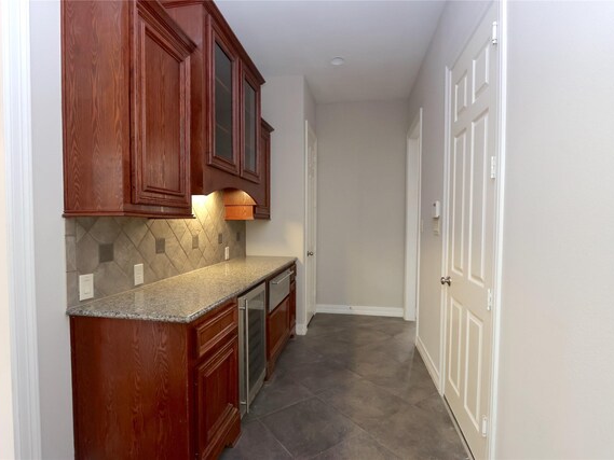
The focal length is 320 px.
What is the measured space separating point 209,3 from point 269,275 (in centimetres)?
180

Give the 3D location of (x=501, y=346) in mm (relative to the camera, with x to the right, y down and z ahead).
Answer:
(869, 522, 1469)

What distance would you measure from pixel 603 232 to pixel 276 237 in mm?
3035

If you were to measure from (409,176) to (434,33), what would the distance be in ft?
5.64

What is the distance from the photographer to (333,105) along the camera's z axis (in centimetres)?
453

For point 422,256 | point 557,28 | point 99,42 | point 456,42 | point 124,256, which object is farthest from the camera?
point 422,256

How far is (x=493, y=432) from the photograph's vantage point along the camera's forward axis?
4.99ft

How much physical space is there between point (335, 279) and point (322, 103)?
249 cm

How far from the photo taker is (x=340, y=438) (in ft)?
6.43

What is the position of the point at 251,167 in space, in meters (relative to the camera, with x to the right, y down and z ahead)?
(-0.47, -0.54, 2.76)

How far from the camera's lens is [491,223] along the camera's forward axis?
1.56m

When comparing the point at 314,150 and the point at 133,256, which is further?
the point at 314,150

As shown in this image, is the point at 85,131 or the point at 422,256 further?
the point at 422,256

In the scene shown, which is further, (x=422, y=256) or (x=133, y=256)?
(x=422, y=256)

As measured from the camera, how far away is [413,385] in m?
2.62

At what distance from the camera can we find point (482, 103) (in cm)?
170

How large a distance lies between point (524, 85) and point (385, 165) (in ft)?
10.5

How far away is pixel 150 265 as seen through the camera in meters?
2.03

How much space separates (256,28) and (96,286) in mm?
2365

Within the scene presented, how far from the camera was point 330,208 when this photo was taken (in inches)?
181

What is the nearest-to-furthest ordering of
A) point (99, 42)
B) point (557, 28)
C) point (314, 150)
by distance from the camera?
point (557, 28) < point (99, 42) < point (314, 150)

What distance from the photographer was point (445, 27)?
2450mm

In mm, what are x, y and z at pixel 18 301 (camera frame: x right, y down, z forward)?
(-1132, 280, 1237)
